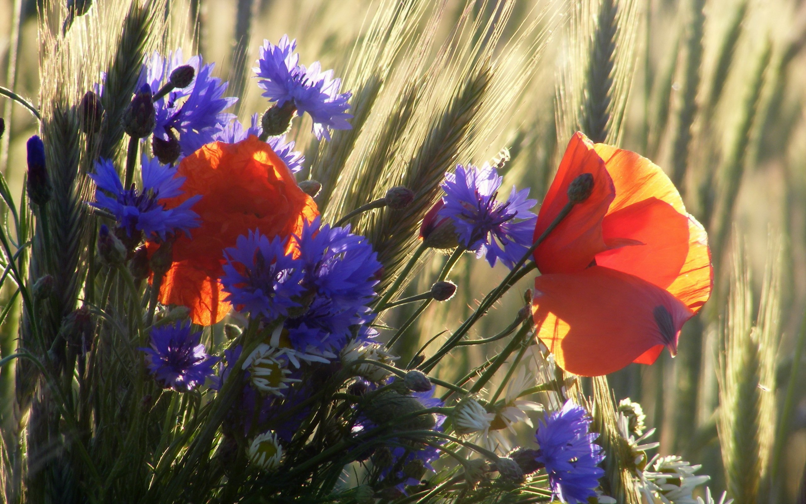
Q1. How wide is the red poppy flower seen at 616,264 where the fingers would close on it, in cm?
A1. Roughly 7 centimetres

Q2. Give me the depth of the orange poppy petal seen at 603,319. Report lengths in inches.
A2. Roughly 13 inches

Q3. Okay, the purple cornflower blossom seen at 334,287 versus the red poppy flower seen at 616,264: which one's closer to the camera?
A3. The purple cornflower blossom

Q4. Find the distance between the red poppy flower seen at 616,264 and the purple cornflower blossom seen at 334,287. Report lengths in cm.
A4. Roughly 11 centimetres

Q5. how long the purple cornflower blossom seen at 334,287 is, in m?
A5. Roughly 0.04 metres

